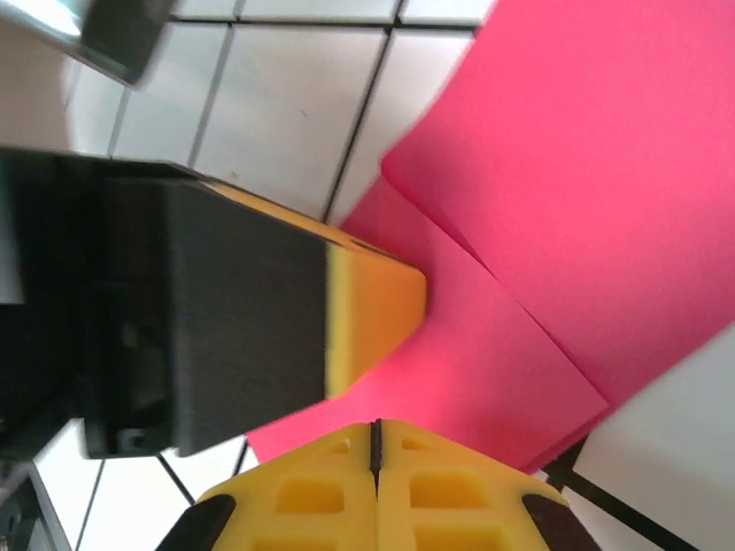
**Question:** For this photo, is point (201, 145) or point (388, 445) closer to the camera?
(A) point (201, 145) (B) point (388, 445)
**Answer:** (B) point (388, 445)

**Question:** How much distance separates the camera from point (685, 305)?
(A) 92 millimeters (B) 55 millimeters (C) 33 millimeters
**Answer:** (A) 92 millimeters

**Question:** Distance from camera to point (226, 122): does it exceed 84 millimeters?
(A) No (B) Yes
**Answer:** (B) Yes

